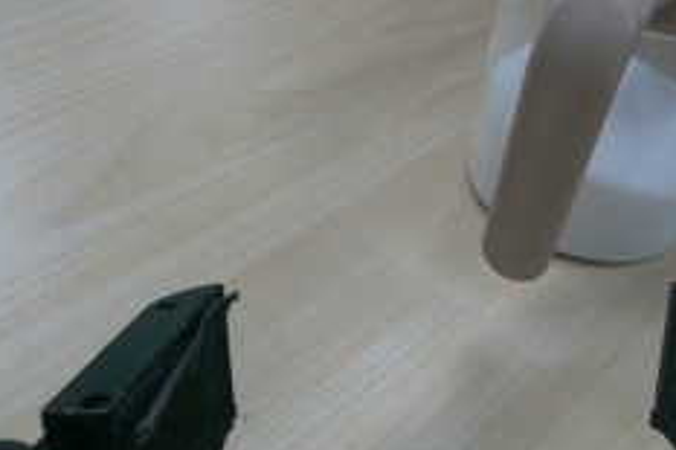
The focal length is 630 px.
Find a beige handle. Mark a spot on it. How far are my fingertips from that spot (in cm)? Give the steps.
Where the fingertips would meet: at (451, 318), depth ≈ 11.4 cm
Beige handle: at (599, 13), depth ≈ 11.5 cm
Forward = object depth − fingertip depth = 11.5 − 11.4 = 0.1 cm
Right of the fingertips ≈ 2.7 cm
Down from the fingertips ≈ -5.6 cm
Straight-line distance = √(forward² + right² + down²) = √(0.1² + 2.7² + (-5.6)²) = 6.2 cm
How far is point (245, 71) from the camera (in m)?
0.25
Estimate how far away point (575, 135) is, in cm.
12.7
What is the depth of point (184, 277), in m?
0.18
